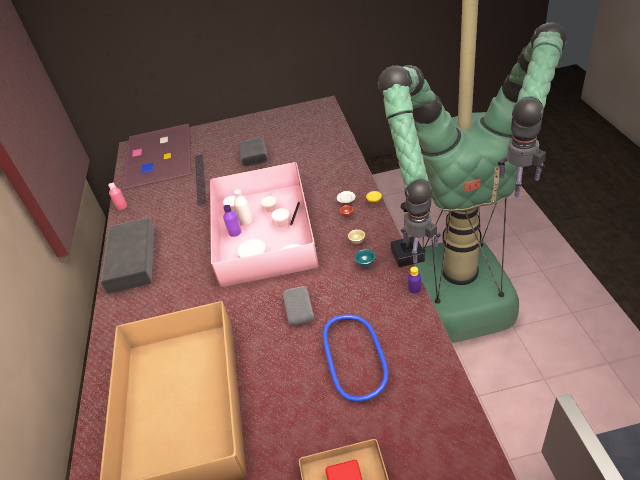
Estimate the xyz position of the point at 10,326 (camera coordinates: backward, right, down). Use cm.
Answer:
(-223.9, -124.9, 34.9)

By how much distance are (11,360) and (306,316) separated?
4.035 feet

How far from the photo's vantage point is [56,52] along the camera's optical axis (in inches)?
119.13

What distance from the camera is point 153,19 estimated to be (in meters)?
3.013

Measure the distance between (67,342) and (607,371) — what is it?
2.519 meters

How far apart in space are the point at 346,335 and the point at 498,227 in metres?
1.686

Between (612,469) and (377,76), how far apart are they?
270.6 centimetres

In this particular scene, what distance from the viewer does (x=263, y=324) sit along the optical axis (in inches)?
75.67

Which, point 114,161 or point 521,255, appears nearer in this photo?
point 521,255

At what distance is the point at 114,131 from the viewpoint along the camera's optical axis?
11.103 ft

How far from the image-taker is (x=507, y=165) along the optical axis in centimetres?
210.3

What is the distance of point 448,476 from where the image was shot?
145.5 cm

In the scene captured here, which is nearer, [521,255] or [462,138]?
[462,138]

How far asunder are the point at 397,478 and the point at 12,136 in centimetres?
217.3

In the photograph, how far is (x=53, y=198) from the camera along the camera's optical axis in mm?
2775

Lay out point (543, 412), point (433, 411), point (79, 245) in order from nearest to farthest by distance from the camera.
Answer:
point (433, 411) < point (543, 412) < point (79, 245)

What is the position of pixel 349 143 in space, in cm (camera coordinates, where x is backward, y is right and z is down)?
(-269.3, 14.3, -46.9)

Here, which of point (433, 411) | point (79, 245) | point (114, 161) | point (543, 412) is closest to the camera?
point (433, 411)

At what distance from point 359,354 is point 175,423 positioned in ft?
1.973

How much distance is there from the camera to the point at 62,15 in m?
2.913

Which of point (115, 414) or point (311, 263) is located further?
point (311, 263)

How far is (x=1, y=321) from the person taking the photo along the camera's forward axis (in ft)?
7.156

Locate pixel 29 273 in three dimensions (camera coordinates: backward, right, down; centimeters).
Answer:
(-250.3, -131.1, 15.1)
